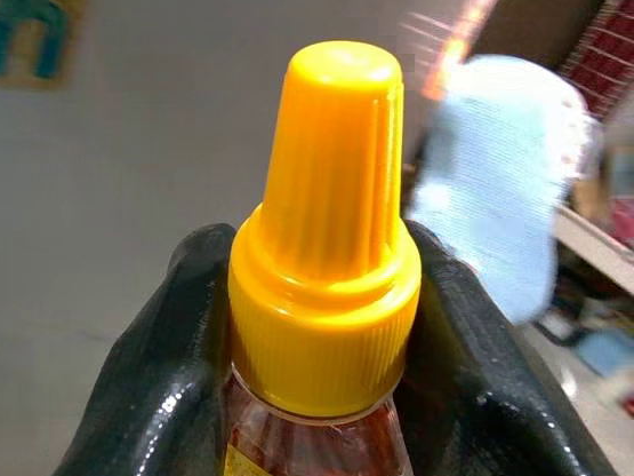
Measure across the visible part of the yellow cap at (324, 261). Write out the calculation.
Actual size ≈ 5.3 cm
Edge pixels: (324, 42), (324, 415)
Apparent size = 415 - 42 = 373 px
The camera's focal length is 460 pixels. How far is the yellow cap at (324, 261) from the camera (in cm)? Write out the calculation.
Depth = focal length · actual size / apparent size = 460 · 5.3 / 373 = 6.5 cm
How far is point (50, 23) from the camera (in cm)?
15.3
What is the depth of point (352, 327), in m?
0.060
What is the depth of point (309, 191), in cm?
5.8
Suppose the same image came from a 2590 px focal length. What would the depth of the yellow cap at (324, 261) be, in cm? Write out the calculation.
Depth = focal length · actual size / apparent size = 2590 · 5.3 / 373 = 36.8 cm
